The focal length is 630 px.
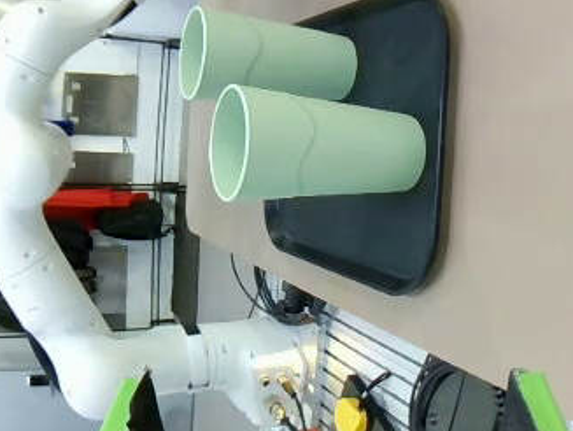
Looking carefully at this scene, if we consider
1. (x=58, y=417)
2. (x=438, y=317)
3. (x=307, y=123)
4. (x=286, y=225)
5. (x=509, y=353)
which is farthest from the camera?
(x=58, y=417)

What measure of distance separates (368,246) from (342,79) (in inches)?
6.46

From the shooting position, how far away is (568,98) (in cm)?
36.9

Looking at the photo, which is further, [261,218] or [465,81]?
[261,218]

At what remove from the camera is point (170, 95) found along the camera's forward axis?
4334mm

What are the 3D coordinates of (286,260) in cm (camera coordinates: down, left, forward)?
(5.3, 0.0, 75.6)

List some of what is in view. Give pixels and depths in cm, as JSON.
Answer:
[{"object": "cups", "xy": [314, 144], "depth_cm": 45.5}]

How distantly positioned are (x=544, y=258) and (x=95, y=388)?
0.705 m

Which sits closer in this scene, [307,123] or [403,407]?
[307,123]

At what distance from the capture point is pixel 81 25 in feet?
2.537

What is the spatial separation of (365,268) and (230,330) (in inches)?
18.78

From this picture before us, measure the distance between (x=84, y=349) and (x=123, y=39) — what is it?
11.751ft

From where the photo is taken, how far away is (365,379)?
859mm

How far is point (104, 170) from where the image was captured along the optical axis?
166.28 inches

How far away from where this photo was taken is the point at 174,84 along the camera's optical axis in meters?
4.341

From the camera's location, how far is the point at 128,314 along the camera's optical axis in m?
4.401

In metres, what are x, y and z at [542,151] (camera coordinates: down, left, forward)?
(-0.042, -0.167, 0.390)

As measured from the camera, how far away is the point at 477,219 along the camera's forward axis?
0.450 metres
